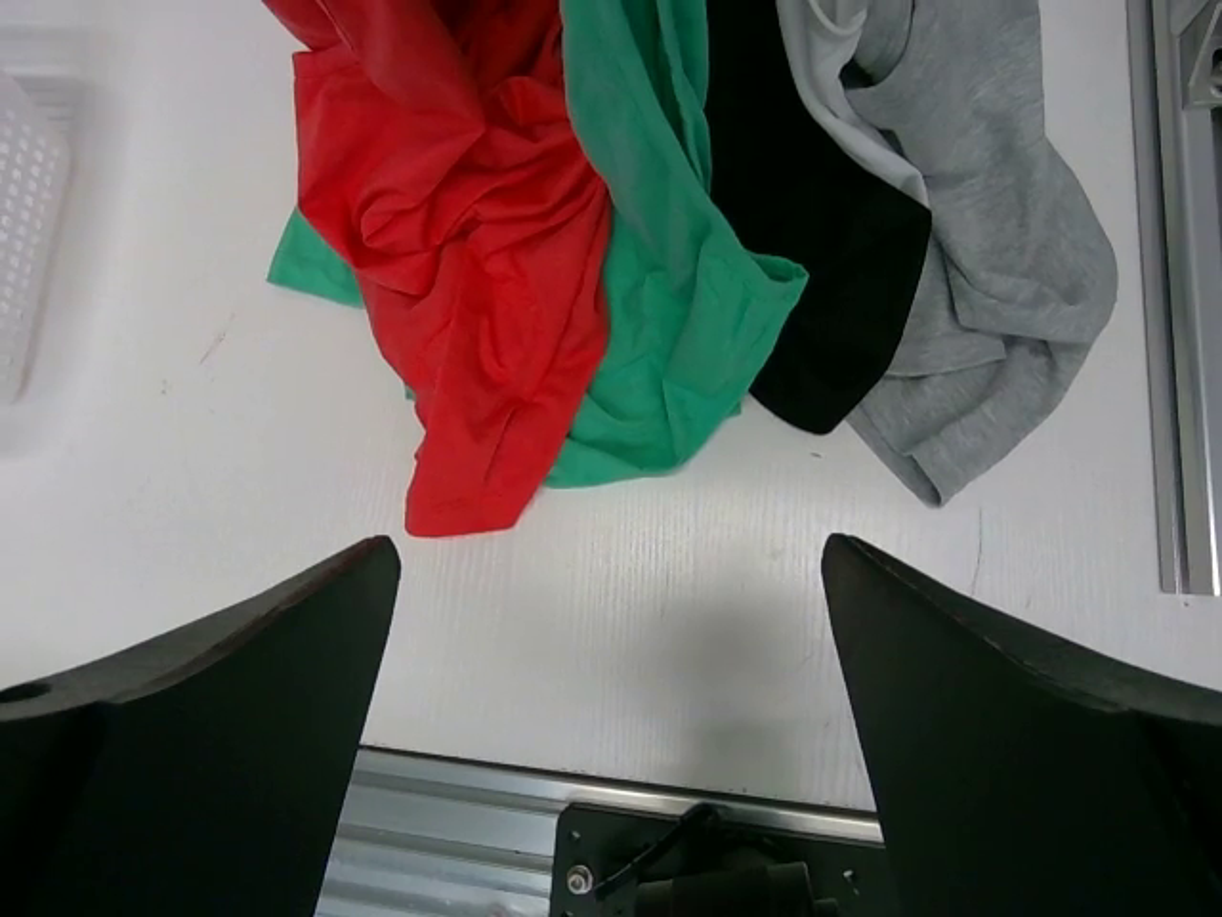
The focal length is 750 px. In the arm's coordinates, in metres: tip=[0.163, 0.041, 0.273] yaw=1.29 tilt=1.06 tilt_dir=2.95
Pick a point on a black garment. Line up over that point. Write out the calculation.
Black garment: pixel (791, 191)
Going straight down, the gripper lands at: (687, 583)
Gap right in the picture ≈ 0.060 m
Gap up in the picture ≈ 0.190 m
Picture right, in the arm's axes = (cos(yaw), sin(yaw)) = (cos(1.29), sin(1.29)) = (0.277, 0.961)
Picture up, in the arm's axes = (-sin(yaw), cos(yaw)) = (-0.961, 0.277)
Move = gap right * picture right + gap up * picture up = 0.060 * (0.277, 0.961) + 0.190 * (-0.961, 0.277) = (-0.166, 0.110) m
Target = tip + move = (0.163, 0.041) + (-0.166, 0.110) = (-0.003, 0.151) m
Length of the move = sqrt((-0.166)^2 + 0.110^2) = 0.199 m
Already lined up (within 0.02 m)? 0.199 >= 0.02, so no
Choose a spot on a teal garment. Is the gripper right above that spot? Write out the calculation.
Teal garment: pixel (697, 306)
Going straight down, the gripper lands at: (687, 583)
Gap right in the picture ≈ 0.013 m
Gap up in the picture ≈ 0.120 m
Picture right, in the arm's axes = (cos(yaw), sin(yaw)) = (cos(1.29), sin(1.29)) = (0.277, 0.961)
Picture up, in the arm's axes = (-sin(yaw), cos(yaw)) = (-0.961, 0.277)
Move = gap right * picture right + gap up * picture up = 0.013 * (0.277, 0.961) + 0.120 * (-0.961, 0.277) = (-0.112, 0.046) m
Target = tip + move = (0.163, 0.041) + (-0.112, 0.046) = (0.051, 0.087) m
Length of the move = sqrt((-0.112)^2 + 0.046^2) = 0.121 m
Lined up (within 0.02 m)? 0.121 >= 0.02, so no
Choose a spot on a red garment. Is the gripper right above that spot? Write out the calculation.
Red garment: pixel (447, 180)
Going straight down, the gripper lands at: (687, 583)
Gap right in the picture ≈ -0.114 m
Gap up in the picture ≈ 0.202 m
Picture right, in the arm's axes = (cos(yaw), sin(yaw)) = (cos(1.29), sin(1.29)) = (0.277, 0.961)
Picture up, in the arm's axes = (-sin(yaw), cos(yaw)) = (-0.961, 0.277)
Move = gap right * picture right + gap up * picture up = -0.114 * (0.277, 0.961) + 0.202 * (-0.961, 0.277) = (-0.226, -0.054) m
Target = tip + move = (0.163, 0.041) + (-0.226, -0.054) = (-0.063, -0.013) m
Length of the move = sqrt((-0.226)^2 + (-0.054)^2) = 0.232 m
Lined up (within 0.02 m)? 0.232 >= 0.02, so no
